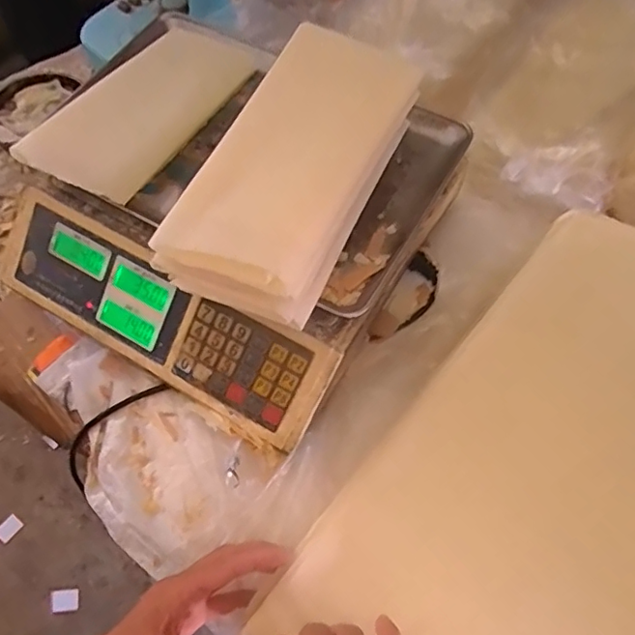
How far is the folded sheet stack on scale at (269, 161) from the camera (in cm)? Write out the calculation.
Edge pixels: (352, 37), (217, 299)
Real size ~ 22.5 cm
Size in the image = sqrt((352 - 217)**2 + (299 - 37)**2) = 295 px
Focal length ~ 550 px
Distance from the camera = focal length * real size / size in the image = 550 * 22.5 / 295 = 41.9 cm
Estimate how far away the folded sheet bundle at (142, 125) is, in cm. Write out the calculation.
Edge pixels: (10, 153), (274, 58)
Real size ~ 24.5 cm
Size in the image = sqrt((274 - 10)**2 + (153 - 58)**2) = 281 px
Distance from the camera = focal length * real size / size in the image = 550 * 24.5 / 281 = 48.0 cm
